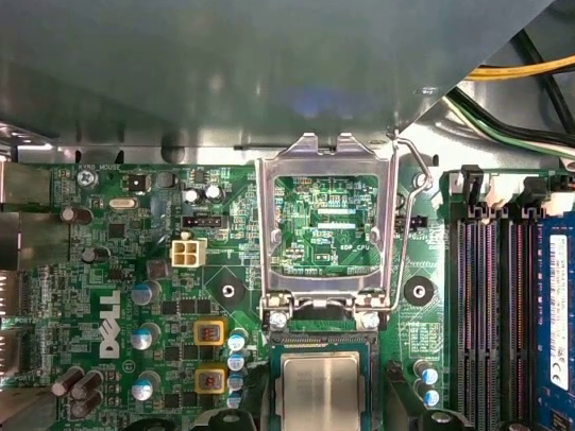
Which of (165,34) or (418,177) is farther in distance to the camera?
(418,177)

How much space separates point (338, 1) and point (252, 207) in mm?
111

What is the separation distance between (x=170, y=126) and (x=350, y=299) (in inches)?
3.57

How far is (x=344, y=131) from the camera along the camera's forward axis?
0.467ft

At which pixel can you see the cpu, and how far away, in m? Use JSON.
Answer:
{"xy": [323, 395], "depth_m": 0.156}

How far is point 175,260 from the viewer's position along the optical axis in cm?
15.5

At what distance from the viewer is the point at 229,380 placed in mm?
158

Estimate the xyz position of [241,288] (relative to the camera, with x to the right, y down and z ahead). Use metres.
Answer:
(-0.018, 0.029, 0.165)

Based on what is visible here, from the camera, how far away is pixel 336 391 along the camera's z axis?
0.512 ft

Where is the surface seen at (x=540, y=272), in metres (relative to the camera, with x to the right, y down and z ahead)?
(0.096, 0.022, 0.154)

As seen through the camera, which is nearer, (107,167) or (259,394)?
(259,394)

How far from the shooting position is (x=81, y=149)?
0.579 ft

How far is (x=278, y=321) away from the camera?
163mm

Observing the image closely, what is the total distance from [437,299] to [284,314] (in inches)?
2.41

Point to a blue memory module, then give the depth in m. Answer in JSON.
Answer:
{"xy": [558, 310], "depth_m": 0.144}

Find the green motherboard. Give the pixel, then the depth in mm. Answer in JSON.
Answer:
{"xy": [134, 277], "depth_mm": 167}

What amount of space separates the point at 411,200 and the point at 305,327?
0.210ft

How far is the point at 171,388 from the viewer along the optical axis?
0.165 m

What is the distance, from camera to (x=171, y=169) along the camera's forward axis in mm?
167

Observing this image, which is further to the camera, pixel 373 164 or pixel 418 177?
pixel 418 177
